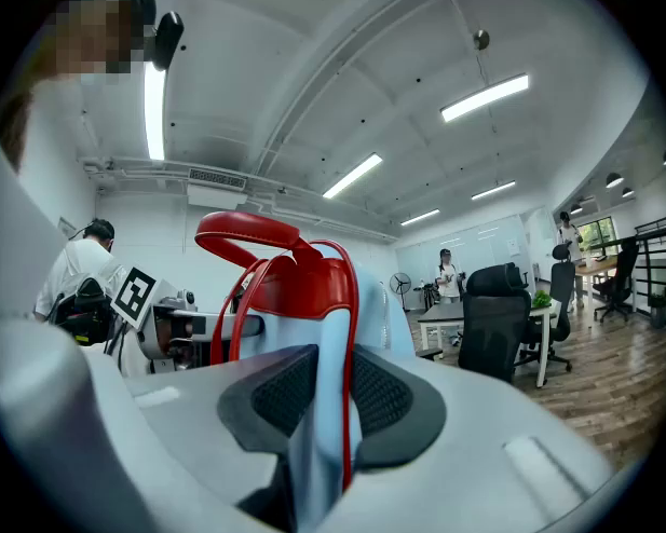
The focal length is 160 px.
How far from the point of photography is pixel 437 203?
5.045 meters

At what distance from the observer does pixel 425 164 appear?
3.341 metres

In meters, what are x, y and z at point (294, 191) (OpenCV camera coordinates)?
(-0.922, -1.777, 3.599)

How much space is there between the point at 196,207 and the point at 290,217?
202.6 centimetres

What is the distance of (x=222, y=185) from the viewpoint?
2.127m

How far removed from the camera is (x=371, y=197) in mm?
4799

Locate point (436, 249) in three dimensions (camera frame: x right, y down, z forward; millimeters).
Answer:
(3642, -580, 5153)

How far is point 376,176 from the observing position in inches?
147.34

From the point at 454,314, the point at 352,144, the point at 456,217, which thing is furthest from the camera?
the point at 456,217

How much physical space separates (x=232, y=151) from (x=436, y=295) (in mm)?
6227

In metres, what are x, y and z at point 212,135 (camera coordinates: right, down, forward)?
(-1.860, -2.005, 1.736)

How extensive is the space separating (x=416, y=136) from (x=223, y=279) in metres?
4.734

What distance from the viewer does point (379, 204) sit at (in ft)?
17.310

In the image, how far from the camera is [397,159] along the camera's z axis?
10.332 ft

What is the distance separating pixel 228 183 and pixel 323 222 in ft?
7.402

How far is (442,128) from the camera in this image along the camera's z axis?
2.225m

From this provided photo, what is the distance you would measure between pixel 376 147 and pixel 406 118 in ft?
2.702

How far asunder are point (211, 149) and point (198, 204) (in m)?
0.990

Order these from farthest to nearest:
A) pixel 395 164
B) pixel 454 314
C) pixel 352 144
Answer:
pixel 395 164 → pixel 352 144 → pixel 454 314

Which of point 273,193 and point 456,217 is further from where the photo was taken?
point 456,217

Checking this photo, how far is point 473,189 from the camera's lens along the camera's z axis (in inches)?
159.60

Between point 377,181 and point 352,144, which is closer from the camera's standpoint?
point 352,144

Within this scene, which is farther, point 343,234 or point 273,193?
point 343,234
